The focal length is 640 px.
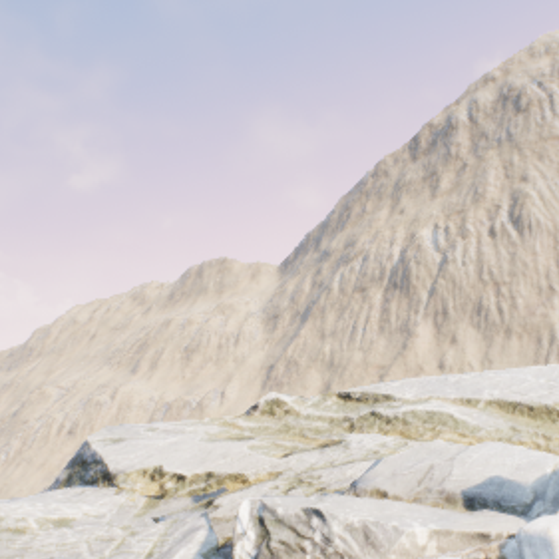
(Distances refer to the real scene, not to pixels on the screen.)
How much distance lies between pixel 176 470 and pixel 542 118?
73067 millimetres

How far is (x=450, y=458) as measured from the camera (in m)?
12.8

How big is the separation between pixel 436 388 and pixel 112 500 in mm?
10239

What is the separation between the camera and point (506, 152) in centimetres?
7739

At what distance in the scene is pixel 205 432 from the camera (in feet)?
62.4

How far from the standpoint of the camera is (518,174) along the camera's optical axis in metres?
71.6

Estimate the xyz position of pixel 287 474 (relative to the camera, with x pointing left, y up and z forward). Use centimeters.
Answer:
(-21, -503, 1580)

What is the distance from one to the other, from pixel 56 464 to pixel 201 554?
65.4 m

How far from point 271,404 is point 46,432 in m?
67.6

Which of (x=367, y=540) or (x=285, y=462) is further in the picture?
(x=285, y=462)

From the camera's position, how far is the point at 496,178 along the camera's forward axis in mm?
73675

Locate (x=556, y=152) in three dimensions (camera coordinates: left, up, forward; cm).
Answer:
(-3051, 1359, 7026)

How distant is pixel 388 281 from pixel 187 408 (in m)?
26.8

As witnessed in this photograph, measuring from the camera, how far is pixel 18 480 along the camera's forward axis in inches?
2829

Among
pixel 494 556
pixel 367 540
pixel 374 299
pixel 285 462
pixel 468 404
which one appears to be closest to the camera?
pixel 494 556

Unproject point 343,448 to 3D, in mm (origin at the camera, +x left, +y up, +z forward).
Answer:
(-1748, -4672, 16856)

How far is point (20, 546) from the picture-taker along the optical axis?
14.1m

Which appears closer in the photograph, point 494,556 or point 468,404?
point 494,556

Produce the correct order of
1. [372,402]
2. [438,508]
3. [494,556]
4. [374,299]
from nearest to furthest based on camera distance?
[494,556] → [438,508] → [372,402] → [374,299]

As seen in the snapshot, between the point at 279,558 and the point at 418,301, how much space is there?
56.3 m

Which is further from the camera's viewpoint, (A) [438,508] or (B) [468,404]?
(B) [468,404]

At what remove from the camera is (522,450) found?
12591mm

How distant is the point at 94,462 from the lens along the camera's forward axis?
18.7 metres
